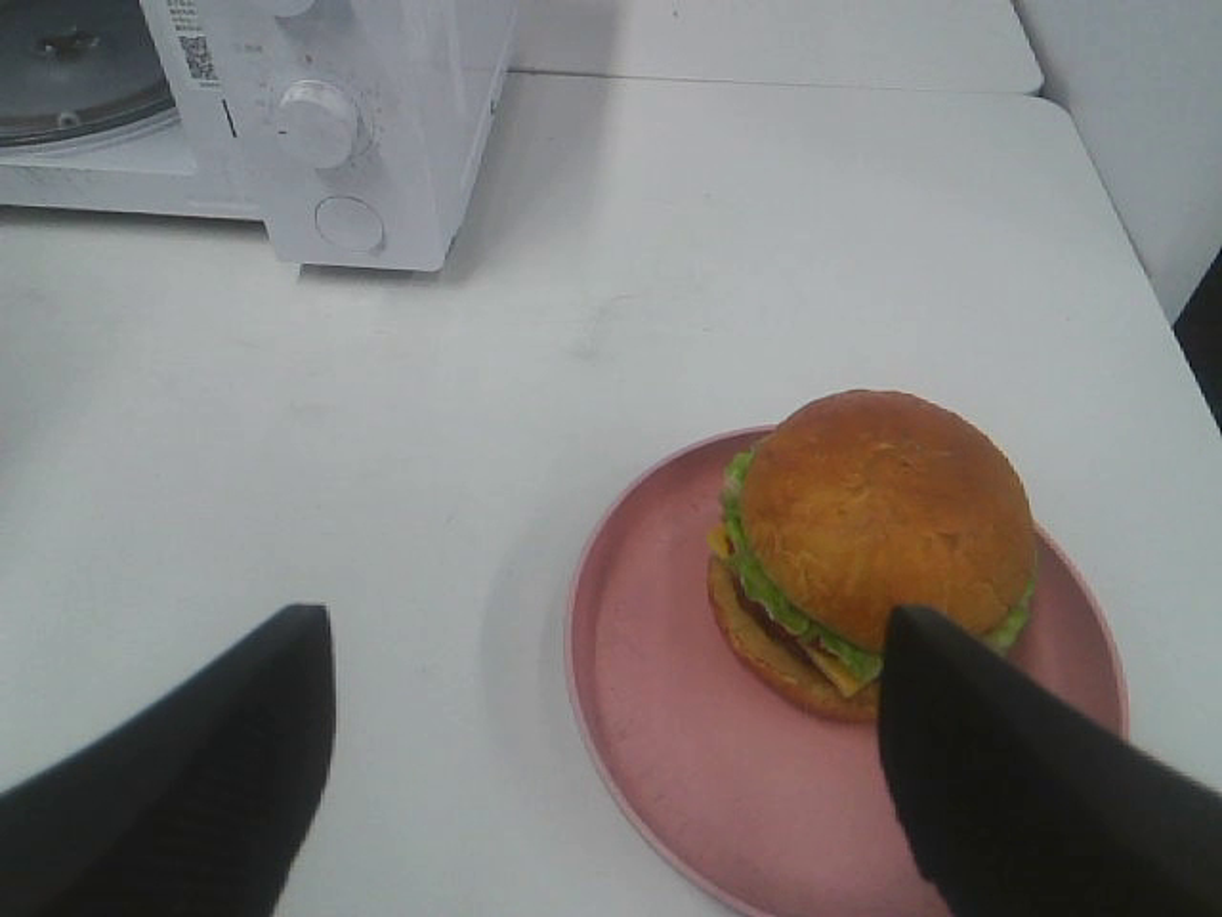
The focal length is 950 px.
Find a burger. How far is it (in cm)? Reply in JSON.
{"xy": [877, 545], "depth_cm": 28.7}
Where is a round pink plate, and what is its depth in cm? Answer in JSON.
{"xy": [659, 709], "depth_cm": 36.3}
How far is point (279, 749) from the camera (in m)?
0.099
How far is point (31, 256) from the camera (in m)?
0.552
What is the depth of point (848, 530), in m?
0.291
